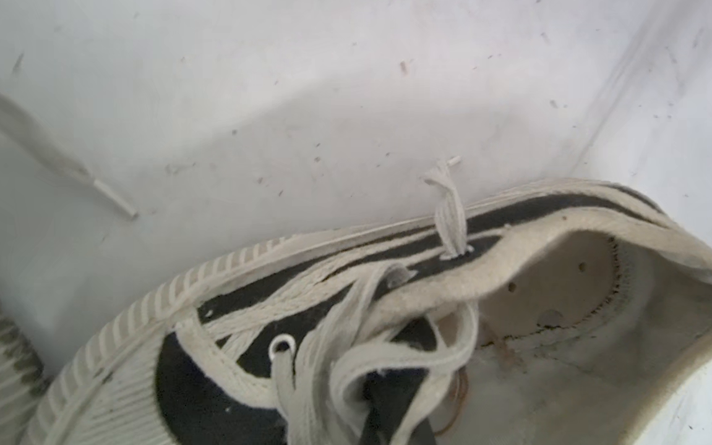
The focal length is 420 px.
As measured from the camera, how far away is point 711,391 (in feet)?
0.740

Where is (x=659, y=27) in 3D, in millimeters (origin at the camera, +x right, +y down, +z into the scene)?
(164, -98, 205)

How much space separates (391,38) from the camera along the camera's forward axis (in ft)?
0.579

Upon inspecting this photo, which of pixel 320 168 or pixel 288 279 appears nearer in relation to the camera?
pixel 288 279

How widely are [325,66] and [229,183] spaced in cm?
6.0

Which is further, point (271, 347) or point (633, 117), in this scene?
point (633, 117)

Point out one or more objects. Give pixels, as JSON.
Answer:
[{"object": "sneaker", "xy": [579, 400]}]

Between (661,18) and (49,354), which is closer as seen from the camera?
(49,354)

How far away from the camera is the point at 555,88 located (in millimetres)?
195

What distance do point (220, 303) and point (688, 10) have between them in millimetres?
271

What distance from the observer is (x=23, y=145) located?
15.3cm

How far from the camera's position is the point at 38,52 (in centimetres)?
15.2

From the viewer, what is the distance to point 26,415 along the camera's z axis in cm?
14.0

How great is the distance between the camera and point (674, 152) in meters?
0.211

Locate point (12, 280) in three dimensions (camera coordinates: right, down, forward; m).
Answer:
(-0.118, 0.018, 0.156)

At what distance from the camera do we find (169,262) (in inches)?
6.51

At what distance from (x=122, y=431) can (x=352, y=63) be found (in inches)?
5.66

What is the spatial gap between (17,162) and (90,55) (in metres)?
0.043
